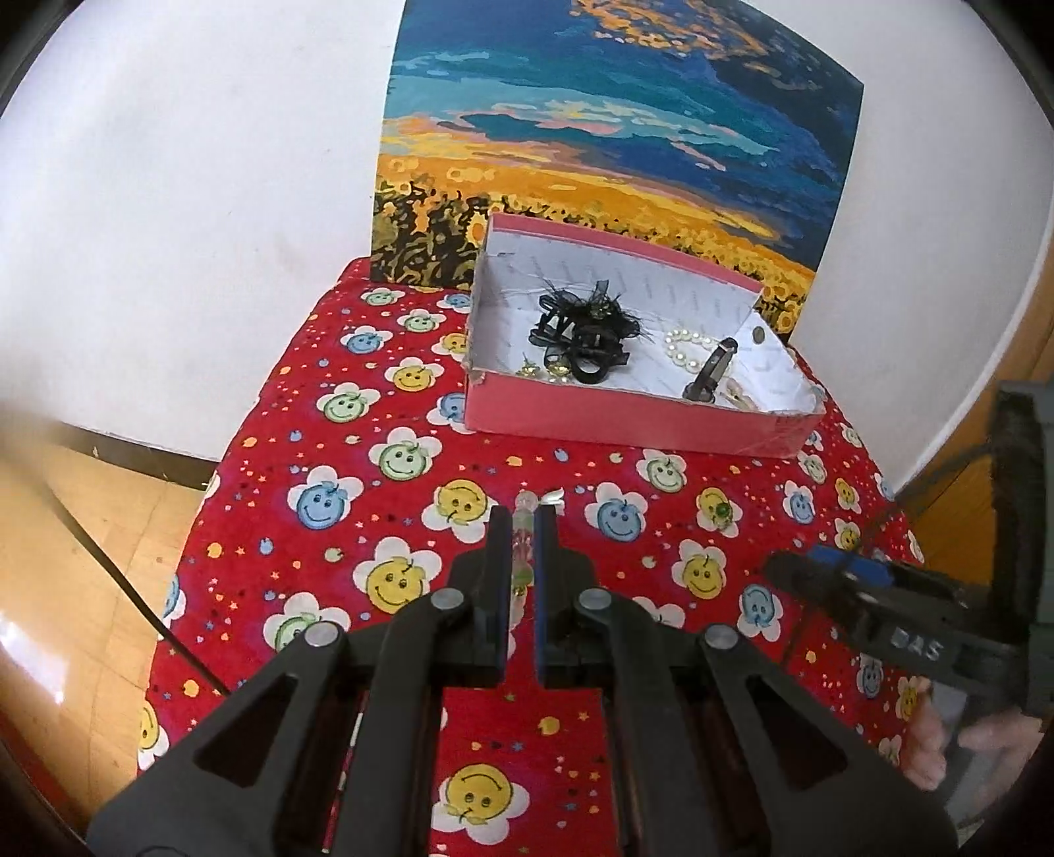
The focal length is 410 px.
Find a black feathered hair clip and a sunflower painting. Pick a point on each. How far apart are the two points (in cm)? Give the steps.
Black feathered hair clip: at (576, 328), depth ≈ 29.0 cm
Sunflower painting: at (690, 126), depth ≈ 28.0 cm
Offset across the image ≈ 23.9 cm
Depth offset = 29.0 - 28.0 = 1.0 cm
Distance = sqrt(offset across the image^2 + depth offset^2) = sqrt(23.9^2 + 1.0^2) = 23.9 cm
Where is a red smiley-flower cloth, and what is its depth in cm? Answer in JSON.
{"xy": [346, 495], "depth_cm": 19.6}
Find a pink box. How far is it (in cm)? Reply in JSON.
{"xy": [671, 290], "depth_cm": 35.4}
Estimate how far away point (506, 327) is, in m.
0.34
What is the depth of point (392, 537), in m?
0.19
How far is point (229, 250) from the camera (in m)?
0.38
